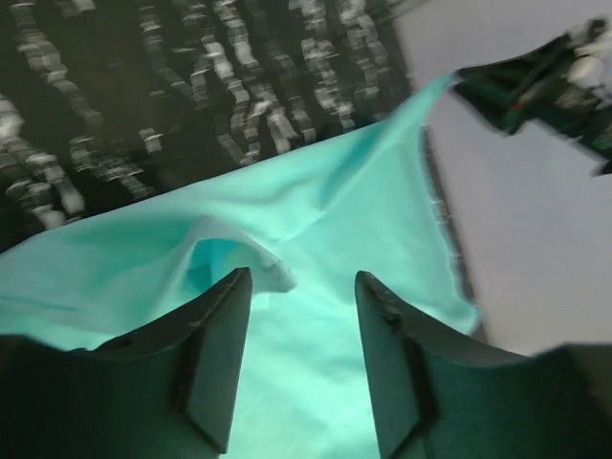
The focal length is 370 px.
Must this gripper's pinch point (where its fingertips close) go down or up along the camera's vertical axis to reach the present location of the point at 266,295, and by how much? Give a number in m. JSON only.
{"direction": "down", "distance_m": 0.034}

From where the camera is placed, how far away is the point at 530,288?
724 mm

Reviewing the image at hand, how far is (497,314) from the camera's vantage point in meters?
0.79

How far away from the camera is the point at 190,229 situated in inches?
9.71

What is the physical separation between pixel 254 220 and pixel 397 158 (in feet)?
1.02

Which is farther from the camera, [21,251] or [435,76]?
[435,76]

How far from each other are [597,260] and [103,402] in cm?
79.3

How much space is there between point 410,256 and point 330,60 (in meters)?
0.28

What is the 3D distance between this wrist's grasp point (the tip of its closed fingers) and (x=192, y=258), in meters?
0.12

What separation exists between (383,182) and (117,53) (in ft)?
1.14

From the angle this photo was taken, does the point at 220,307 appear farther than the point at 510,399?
Yes

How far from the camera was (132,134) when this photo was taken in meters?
0.25

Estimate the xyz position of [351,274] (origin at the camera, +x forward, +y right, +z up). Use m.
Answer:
(0.415, 0.049, -0.047)

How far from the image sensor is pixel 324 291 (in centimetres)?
37.5

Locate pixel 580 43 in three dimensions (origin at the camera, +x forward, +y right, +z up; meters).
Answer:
(0.431, 0.319, 0.221)

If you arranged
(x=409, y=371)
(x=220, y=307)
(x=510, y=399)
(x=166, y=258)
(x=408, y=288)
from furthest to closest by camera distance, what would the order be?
(x=408, y=288) → (x=166, y=258) → (x=220, y=307) → (x=409, y=371) → (x=510, y=399)

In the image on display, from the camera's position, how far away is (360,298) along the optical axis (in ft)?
0.46

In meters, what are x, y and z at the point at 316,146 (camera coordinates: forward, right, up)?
(0.392, 0.009, 0.091)

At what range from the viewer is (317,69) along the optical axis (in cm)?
42.6

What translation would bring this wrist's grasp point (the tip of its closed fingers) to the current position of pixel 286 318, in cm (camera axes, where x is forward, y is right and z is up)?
(18.2, -1.7, -5.7)

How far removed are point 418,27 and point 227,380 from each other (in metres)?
0.70

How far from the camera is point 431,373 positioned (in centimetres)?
6.3

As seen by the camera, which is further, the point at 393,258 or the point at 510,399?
the point at 393,258

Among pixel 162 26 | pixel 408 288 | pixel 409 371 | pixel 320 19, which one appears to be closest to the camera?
pixel 409 371

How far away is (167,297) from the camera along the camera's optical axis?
0.22 metres

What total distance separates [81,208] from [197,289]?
0.08 meters

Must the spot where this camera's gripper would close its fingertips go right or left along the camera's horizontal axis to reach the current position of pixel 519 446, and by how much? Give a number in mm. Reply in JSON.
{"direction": "right", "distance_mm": 27}
